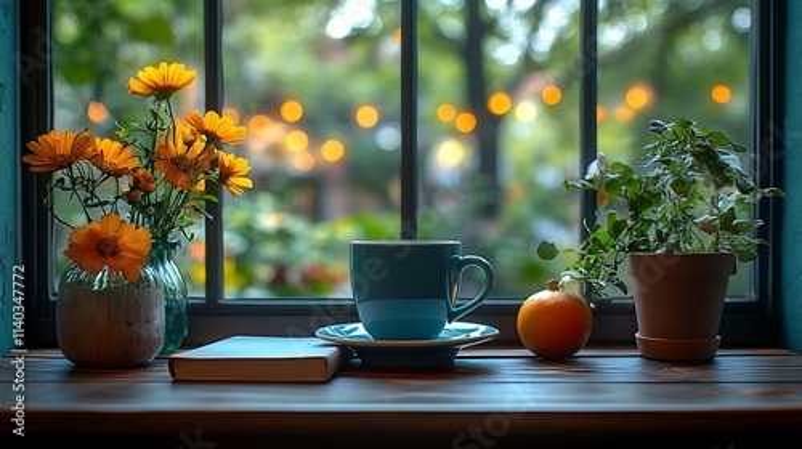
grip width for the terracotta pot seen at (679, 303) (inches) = 3.7
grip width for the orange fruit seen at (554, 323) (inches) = 2.6
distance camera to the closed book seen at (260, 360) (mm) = 1042
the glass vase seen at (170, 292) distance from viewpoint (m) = 1.159
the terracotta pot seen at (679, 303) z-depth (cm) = 111.5
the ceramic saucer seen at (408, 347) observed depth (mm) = 1074
